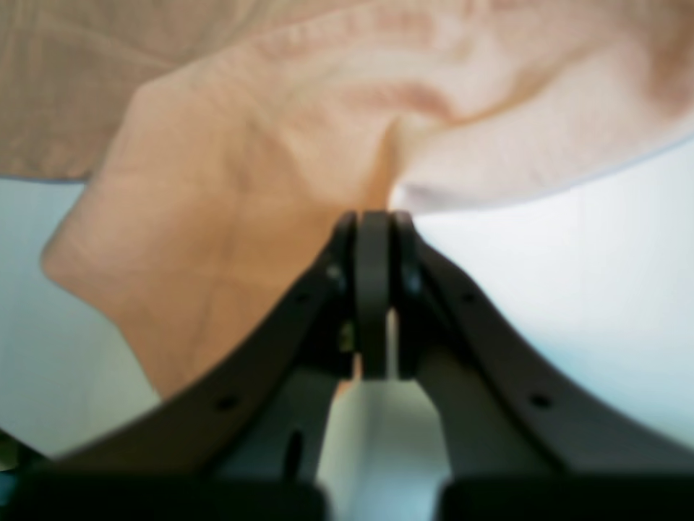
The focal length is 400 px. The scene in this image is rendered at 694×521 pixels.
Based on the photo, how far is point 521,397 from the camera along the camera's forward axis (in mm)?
55

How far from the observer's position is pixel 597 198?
10.2cm

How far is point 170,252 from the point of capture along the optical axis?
7.24 inches

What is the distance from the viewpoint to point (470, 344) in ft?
0.220

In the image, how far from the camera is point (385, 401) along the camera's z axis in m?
0.136

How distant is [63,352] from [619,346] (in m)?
0.253

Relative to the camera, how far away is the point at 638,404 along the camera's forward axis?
9.8 centimetres

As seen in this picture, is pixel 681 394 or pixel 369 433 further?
pixel 369 433

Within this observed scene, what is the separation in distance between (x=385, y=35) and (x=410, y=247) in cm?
8.5

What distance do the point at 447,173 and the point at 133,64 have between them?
17.2 cm

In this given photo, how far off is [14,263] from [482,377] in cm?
28.2

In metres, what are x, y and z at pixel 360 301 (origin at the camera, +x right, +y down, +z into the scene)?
(0.003, 0.009, 0.090)

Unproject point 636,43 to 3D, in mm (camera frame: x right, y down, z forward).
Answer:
(78, -59, 99)

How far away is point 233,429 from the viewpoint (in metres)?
0.054

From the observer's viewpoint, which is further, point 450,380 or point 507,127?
point 507,127

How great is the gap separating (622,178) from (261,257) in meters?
0.120

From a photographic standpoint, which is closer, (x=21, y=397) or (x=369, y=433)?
(x=369, y=433)

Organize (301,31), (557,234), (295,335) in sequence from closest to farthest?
(295,335)
(557,234)
(301,31)

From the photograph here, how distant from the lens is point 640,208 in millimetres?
97

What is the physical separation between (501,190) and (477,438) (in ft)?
0.241

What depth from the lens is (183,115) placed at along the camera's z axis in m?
0.178

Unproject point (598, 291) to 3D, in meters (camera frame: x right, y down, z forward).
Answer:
(0.069, 0.008, 0.102)

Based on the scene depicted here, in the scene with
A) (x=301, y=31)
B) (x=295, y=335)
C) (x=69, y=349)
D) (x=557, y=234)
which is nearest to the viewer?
(x=295, y=335)
